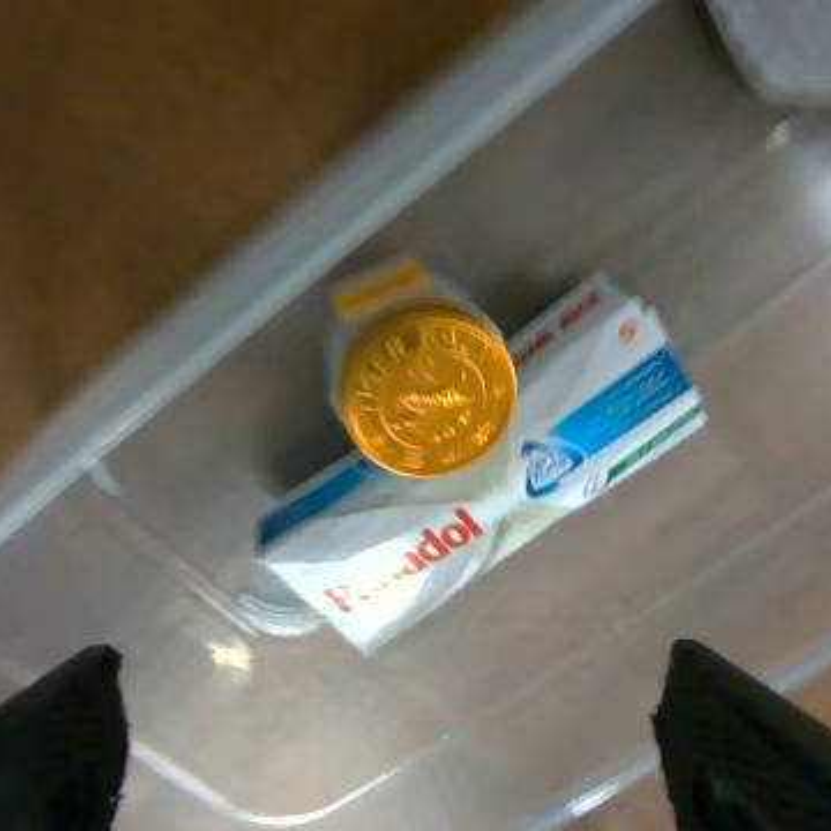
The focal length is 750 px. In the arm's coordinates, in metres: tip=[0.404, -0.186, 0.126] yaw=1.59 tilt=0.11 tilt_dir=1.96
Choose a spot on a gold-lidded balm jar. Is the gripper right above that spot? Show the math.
Gold-lidded balm jar: at (425, 388)
Going straight down, the gripper lands at: (361, 427)
Error right in the image ~ 0.014 m
Error up in the image ~ 0.008 m
Image right, in the arm's axes = (cos(yaw), sin(yaw)) = (cos(1.59), sin(1.59)) = (-0.019, 1.000)
Image up, in the arm's axes = (-sin(yaw), cos(yaw)) = (-1.000, -0.019)
Move = error right * image right + error up * image up = 0.014 * (-0.019, 1.000) + 0.008 * (-1.000, -0.019) = (-0.008, 0.014) m
Goal = tip + move = (0.404, -0.186) + (-0.008, 0.014) = (0.396, -0.172) m
Distance to move = sqrt((-0.008)**2 + 0.014**2) = 0.016 m
Lined up (within 0.02 m)? 0.016 < 0.02, so yes
